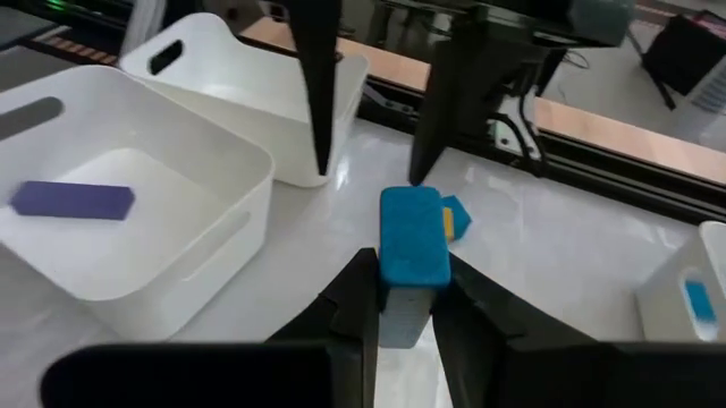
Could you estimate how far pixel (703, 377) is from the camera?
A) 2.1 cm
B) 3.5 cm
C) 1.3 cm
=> B
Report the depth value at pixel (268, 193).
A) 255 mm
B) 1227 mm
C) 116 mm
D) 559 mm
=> A
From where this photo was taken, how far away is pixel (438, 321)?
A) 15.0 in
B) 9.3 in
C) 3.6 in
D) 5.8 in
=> C
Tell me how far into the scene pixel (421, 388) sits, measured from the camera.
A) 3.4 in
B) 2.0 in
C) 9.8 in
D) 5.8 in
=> C
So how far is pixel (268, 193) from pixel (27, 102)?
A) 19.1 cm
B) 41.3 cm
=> A
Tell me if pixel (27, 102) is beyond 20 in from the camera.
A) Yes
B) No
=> B
